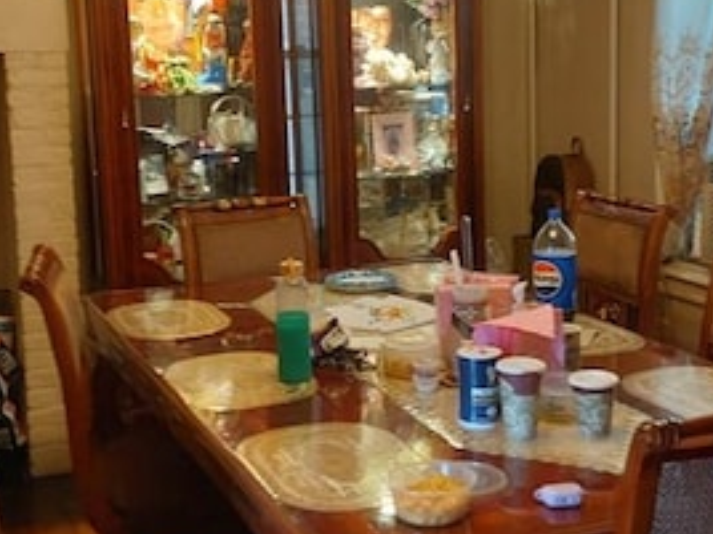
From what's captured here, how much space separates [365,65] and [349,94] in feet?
0.50

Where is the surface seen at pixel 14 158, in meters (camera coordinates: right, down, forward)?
(-1.03, -0.33, 3.70)

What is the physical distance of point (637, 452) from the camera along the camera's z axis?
1344mm

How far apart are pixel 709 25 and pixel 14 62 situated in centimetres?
207

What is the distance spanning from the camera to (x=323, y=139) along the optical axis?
4010 millimetres

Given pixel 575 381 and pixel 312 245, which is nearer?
pixel 575 381

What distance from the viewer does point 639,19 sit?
3909 millimetres

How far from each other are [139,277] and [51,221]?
0.32m

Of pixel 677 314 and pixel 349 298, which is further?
pixel 677 314

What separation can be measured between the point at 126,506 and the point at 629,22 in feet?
7.70

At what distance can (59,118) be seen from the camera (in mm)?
3720

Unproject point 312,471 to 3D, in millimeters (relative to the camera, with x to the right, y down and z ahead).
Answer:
(-62, 294, 1755)

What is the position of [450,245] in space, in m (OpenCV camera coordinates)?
(0.33, -0.08, 4.23)

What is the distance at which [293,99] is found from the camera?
401 centimetres

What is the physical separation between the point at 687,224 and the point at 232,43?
1.56 m

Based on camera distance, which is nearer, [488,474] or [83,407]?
[488,474]

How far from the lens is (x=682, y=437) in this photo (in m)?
1.34

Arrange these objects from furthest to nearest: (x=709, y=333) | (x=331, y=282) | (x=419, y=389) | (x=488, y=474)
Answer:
(x=331, y=282), (x=709, y=333), (x=419, y=389), (x=488, y=474)

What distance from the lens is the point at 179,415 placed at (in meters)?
2.08

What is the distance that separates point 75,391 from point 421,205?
1.92 metres

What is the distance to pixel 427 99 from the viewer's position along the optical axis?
4168mm

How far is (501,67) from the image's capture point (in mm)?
4550

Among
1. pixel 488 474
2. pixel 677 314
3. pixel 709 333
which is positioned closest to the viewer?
pixel 488 474
